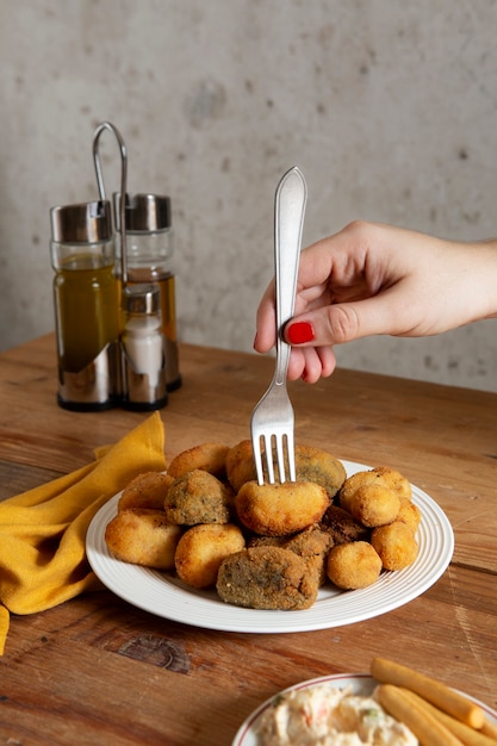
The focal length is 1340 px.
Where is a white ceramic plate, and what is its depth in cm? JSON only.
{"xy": [240, 619], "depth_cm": 75.3}
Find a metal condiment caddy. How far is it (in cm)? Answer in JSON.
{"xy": [115, 298], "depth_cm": 111.8}
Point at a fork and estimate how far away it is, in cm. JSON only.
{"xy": [277, 393], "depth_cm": 87.1}
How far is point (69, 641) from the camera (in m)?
0.772
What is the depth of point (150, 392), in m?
1.098
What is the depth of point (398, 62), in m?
1.547
